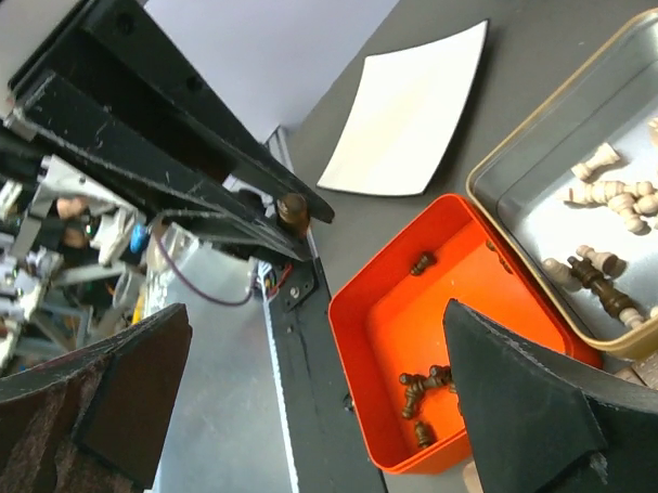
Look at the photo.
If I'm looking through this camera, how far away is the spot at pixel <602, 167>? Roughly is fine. 13 inches.
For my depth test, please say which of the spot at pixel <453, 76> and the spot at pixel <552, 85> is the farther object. The spot at pixel <453, 76>.
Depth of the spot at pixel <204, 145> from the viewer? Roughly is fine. 8 inches.
